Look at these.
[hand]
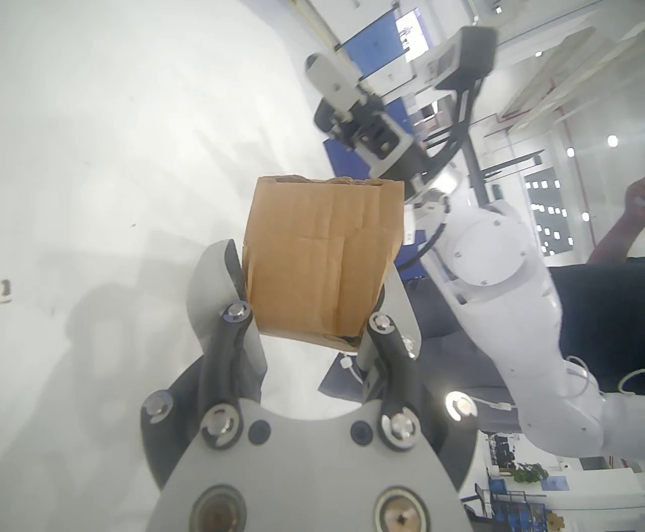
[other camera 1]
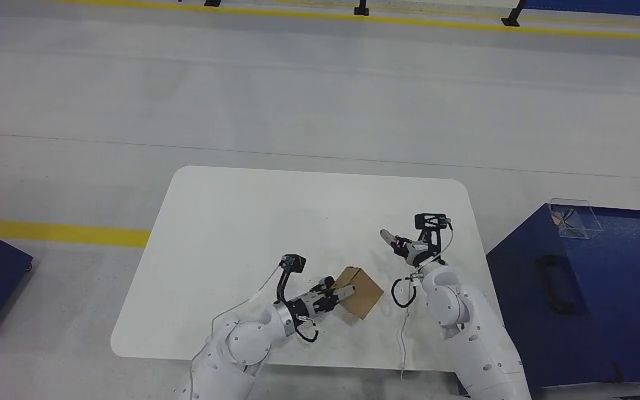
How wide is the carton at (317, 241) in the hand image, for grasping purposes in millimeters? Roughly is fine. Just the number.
69
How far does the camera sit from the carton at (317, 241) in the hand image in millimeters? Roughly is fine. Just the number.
113
